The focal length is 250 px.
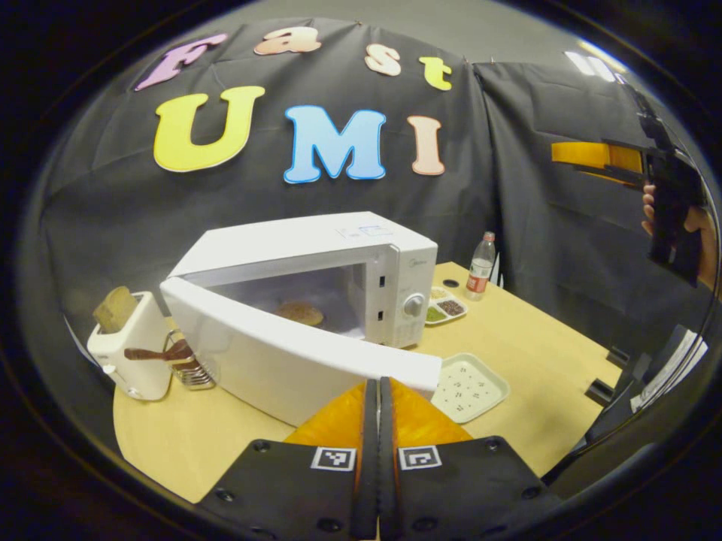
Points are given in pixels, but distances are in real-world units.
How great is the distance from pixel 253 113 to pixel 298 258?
60.5 centimetres

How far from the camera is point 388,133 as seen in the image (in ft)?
2.444

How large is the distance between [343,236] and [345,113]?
58.7cm

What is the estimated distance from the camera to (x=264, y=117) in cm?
54.8

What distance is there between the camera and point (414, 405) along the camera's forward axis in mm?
103

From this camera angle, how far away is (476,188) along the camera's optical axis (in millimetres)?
968

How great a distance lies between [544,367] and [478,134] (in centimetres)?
112.9

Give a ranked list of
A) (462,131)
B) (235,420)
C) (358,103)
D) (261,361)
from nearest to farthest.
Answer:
1. (261,361)
2. (235,420)
3. (358,103)
4. (462,131)

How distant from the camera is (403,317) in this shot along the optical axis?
0.447 meters

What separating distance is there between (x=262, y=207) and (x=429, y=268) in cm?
53.9

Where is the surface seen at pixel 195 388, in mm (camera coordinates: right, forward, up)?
(-346, 350, -271)

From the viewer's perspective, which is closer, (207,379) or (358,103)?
(207,379)

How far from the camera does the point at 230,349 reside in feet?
0.695

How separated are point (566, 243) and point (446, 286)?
67.1 centimetres

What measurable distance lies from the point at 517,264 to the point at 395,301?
0.825 meters

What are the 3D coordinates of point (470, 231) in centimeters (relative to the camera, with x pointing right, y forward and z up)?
(52.0, 105.1, 21.3)

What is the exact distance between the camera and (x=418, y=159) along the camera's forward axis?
846 millimetres

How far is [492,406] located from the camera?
0.326 metres

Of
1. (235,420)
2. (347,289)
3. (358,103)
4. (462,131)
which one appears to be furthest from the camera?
(462,131)

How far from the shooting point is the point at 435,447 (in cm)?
5.9

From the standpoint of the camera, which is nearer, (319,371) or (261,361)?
(319,371)

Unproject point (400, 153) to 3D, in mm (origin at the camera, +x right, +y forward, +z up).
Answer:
(142, 803, 504)

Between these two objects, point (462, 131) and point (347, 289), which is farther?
point (462, 131)
